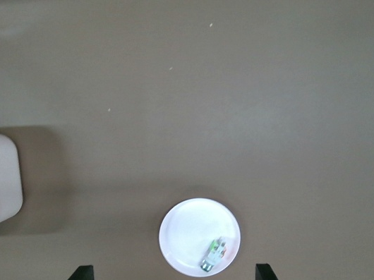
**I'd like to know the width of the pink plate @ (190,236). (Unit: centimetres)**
~18.8 centimetres

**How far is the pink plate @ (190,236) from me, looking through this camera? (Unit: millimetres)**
~636 millimetres

